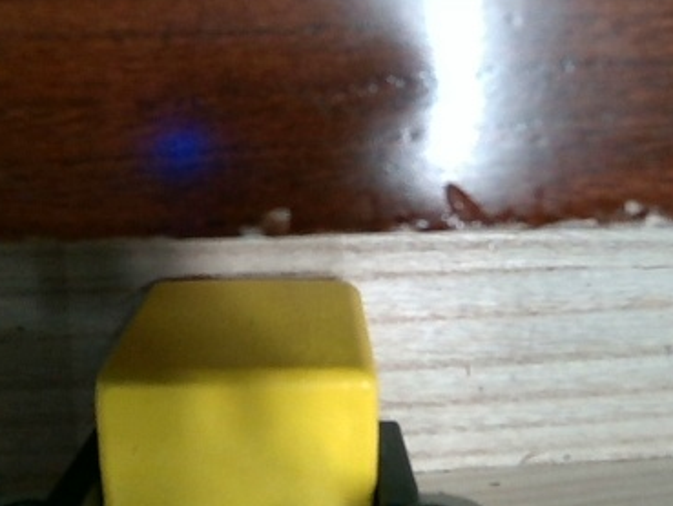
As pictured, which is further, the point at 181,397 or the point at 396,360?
the point at 396,360

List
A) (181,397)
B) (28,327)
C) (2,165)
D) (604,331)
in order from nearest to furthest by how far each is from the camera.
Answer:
1. (2,165)
2. (181,397)
3. (28,327)
4. (604,331)

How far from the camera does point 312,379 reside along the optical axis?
0.405 feet

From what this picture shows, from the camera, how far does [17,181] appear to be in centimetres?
7.6

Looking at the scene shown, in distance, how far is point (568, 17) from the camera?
0.081 m

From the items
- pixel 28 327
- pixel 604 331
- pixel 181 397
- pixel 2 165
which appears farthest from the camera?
pixel 604 331

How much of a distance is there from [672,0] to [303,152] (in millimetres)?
47

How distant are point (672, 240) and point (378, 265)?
7.8 centimetres

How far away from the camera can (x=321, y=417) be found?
124 millimetres

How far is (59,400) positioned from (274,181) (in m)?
0.121

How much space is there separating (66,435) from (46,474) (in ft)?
0.039

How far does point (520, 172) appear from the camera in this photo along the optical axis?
8.4 cm

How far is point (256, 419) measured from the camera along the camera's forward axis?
0.123 m

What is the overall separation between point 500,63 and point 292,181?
0.028 m

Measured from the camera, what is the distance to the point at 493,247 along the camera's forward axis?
18.0cm

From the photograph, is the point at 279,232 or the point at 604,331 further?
the point at 604,331

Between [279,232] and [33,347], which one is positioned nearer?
[279,232]

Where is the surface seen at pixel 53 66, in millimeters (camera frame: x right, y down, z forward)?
(-31, -20, 74)

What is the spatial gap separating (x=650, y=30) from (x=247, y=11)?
1.85 inches

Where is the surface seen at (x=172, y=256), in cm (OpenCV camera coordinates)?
(-3.9, 0.1, 16.8)

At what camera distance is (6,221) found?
0.077 metres

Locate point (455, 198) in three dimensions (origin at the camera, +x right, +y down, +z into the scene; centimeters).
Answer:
(1.4, -0.7, 8.3)

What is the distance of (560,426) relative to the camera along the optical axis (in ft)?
0.642
